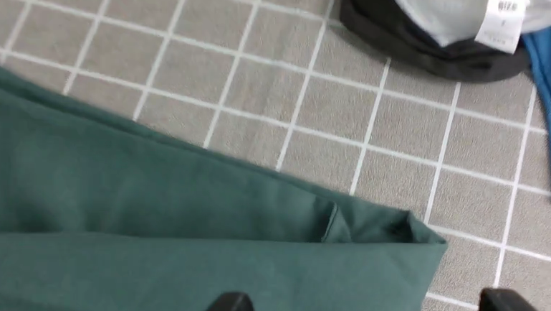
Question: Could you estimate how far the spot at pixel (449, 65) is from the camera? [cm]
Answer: around 40.5 cm

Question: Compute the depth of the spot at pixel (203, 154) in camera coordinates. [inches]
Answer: around 16.2 in

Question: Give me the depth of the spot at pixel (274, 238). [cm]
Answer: around 39.1 cm

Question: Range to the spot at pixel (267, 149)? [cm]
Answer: around 41.4 cm

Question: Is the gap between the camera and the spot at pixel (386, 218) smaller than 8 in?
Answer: no

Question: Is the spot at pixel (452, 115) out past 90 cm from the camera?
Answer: no

